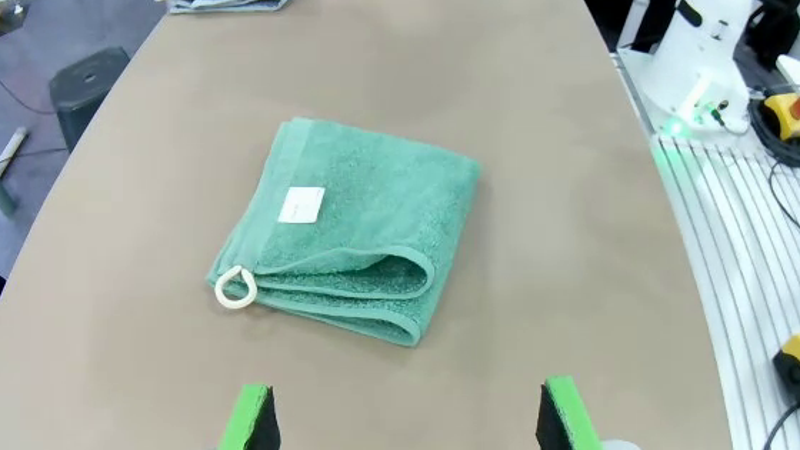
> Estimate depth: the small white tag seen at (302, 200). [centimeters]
39.4 centimeters
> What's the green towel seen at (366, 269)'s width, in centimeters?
16.6 centimeters
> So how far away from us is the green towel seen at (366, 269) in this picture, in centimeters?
36.9 centimeters
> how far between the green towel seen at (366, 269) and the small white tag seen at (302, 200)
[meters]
0.078 meters
